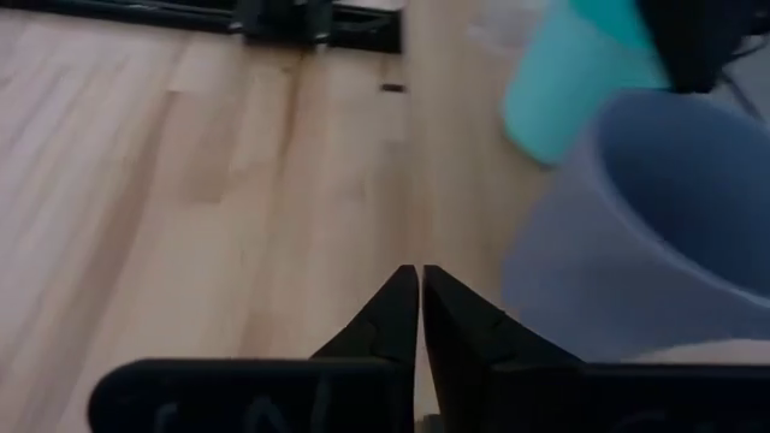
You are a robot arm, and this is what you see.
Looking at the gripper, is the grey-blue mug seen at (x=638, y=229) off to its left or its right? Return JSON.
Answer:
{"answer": "right"}
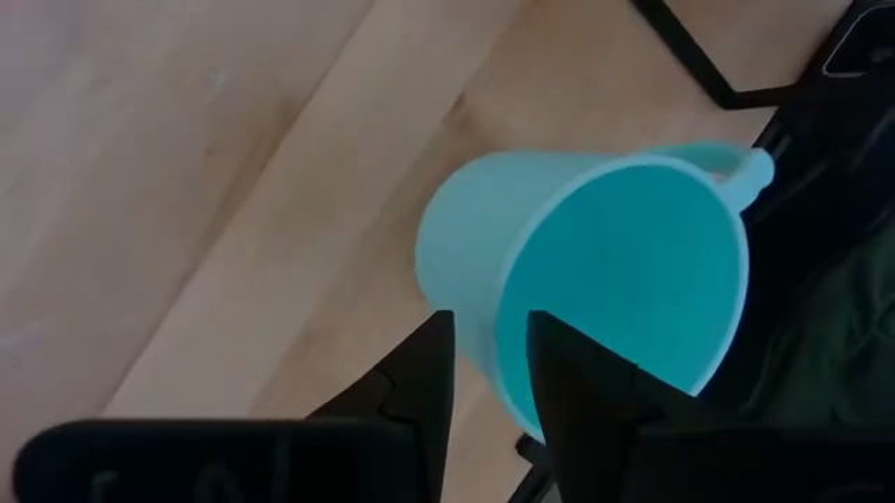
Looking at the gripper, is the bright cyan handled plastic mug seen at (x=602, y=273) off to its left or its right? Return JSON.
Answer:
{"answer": "right"}
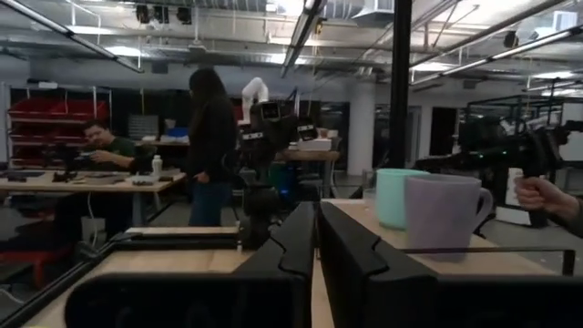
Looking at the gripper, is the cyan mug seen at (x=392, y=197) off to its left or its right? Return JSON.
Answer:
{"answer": "right"}
